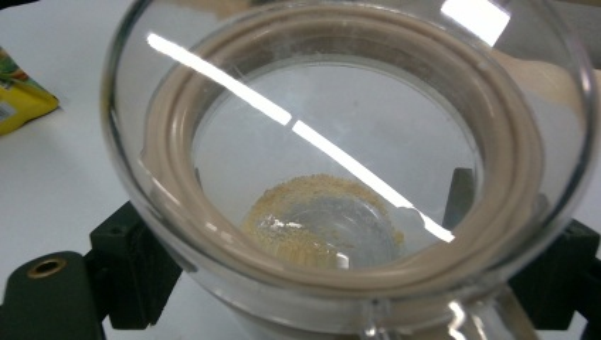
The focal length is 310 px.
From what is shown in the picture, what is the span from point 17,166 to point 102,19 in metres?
0.242

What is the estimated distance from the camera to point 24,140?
0.748 feet

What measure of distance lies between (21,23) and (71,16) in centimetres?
5.8

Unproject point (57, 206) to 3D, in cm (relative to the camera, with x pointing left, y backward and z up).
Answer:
(14.6, -18.5, -2.2)

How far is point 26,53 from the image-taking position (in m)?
0.322

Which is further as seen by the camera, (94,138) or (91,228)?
(94,138)

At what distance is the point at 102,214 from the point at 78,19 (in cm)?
32.6

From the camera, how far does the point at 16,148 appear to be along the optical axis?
224mm

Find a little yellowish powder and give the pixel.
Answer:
[302, 251]

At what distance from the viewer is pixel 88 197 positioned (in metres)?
0.187

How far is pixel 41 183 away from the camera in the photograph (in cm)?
19.9

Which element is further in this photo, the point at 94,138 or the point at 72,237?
the point at 94,138

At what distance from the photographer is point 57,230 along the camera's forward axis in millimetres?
173

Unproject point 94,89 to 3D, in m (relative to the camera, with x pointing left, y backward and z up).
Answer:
(0.179, -0.266, 0.069)

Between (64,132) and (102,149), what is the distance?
45 mm

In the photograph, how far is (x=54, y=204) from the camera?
0.186m

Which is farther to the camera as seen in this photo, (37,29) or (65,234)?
(37,29)

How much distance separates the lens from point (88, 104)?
0.831 feet
